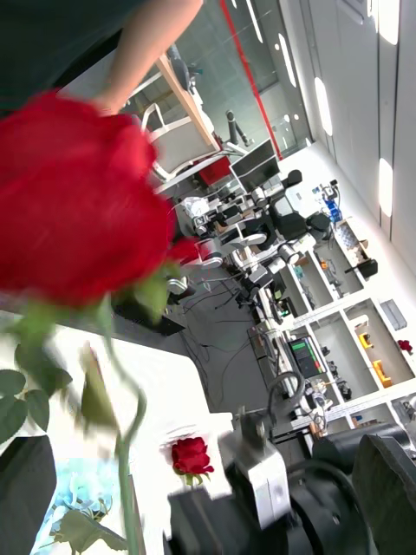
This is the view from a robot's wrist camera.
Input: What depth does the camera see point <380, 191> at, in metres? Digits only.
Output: 5.010
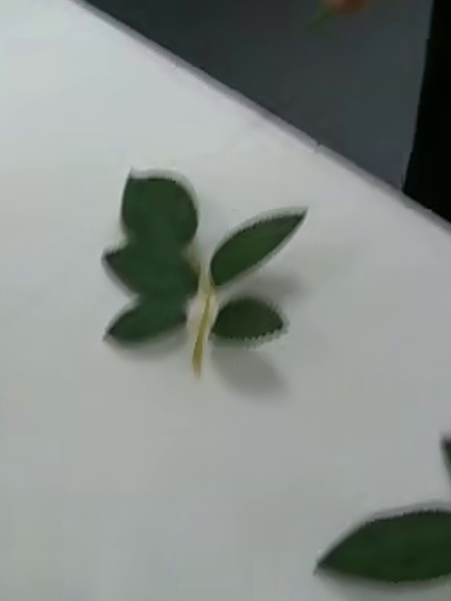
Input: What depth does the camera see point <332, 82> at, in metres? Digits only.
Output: 1.540
